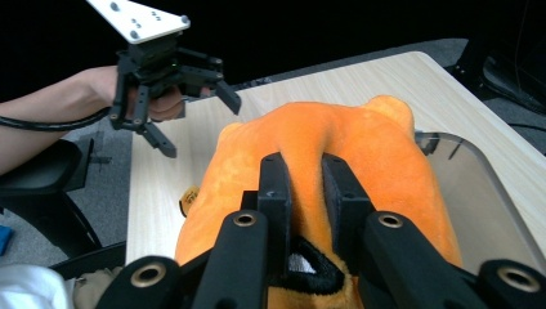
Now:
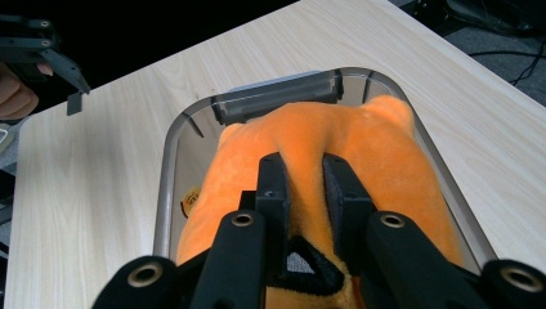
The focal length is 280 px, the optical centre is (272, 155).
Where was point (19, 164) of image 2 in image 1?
[135, 154]
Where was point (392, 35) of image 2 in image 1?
[452, 104]
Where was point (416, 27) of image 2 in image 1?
[473, 101]
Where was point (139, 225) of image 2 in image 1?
hidden
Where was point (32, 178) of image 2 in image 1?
[145, 165]
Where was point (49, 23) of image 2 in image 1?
[221, 61]
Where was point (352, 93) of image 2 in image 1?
[444, 151]
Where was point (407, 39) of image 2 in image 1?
[465, 109]
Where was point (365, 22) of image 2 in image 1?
[429, 88]
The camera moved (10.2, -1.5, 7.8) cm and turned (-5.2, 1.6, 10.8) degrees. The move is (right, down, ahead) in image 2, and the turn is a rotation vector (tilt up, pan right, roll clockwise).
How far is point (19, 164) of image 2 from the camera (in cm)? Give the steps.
Same point in image 1: (135, 154)
Lens distortion: small
With the camera's turn undone = (135, 154) rotated by (5.2, -1.6, -10.8) degrees = (125, 155)
Shift in x = 125 - 19 = 106 px
Pixels from centre = 125 - 272 = -147 px
Depth = (focal length × move right - pixels from centre × move ahead) / shift = (280 × 10.2 - (-147) × 7.8) / 106 = (2856 - (-1146.6)) / 106 = 4002.6 / 106 = 37.8 cm
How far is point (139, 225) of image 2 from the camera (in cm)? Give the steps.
Same point in image 1: hidden, so can't triangulate
Estimated depth ≈ 30.5 cm
